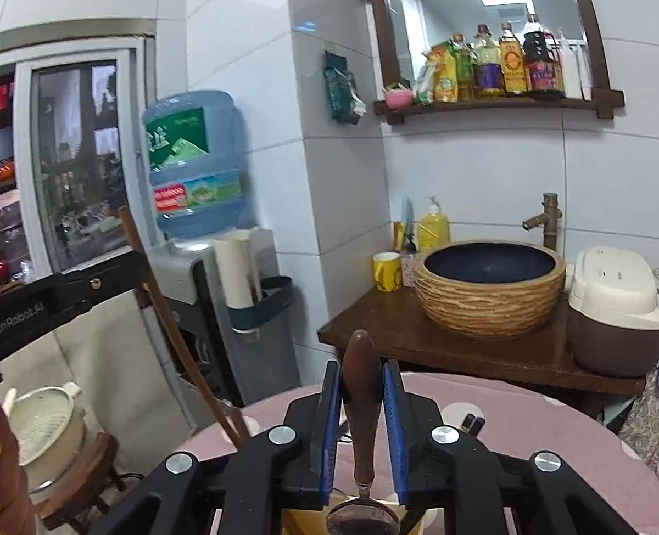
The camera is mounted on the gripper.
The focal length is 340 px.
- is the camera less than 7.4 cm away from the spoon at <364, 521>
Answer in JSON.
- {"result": false}
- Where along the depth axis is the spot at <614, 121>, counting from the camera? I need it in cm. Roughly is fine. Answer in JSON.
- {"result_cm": 62}
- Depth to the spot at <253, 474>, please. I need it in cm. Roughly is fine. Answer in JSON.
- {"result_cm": 6}
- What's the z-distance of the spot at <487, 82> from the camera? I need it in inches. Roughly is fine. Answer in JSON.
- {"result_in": 29}
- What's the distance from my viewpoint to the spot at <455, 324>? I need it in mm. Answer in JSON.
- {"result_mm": 674}
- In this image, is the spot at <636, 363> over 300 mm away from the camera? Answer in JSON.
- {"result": true}
